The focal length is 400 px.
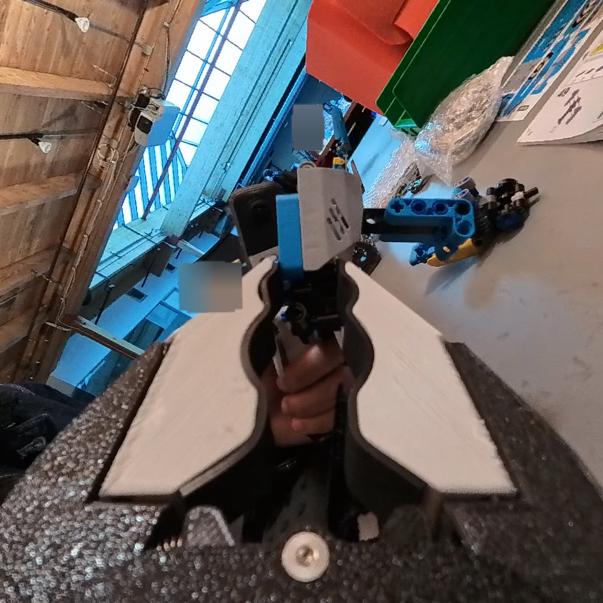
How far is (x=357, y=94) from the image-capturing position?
3.093ft

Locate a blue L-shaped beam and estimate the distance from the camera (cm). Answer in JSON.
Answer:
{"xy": [431, 214], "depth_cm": 15.0}

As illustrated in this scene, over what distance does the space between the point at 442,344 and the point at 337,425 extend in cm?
20.4

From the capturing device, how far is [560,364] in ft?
0.571

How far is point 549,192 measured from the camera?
0.255m

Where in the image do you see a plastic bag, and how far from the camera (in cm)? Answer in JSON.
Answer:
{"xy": [462, 111], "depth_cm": 39.6}

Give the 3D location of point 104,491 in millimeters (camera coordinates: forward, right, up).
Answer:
(64, -31, -30)

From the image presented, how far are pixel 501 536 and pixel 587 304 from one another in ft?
0.534

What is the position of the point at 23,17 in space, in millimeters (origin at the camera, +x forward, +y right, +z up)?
(3370, -2301, 2366)

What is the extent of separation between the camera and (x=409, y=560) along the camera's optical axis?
5.0 centimetres

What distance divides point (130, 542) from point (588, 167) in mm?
287

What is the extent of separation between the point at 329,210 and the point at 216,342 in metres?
0.068

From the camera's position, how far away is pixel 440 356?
89 mm

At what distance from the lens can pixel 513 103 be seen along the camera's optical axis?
396 millimetres

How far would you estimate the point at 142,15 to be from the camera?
4.496 m

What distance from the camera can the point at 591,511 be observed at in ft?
0.193

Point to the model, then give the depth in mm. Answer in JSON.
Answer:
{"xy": [319, 224], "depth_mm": 137}

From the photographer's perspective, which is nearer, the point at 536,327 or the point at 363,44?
the point at 536,327
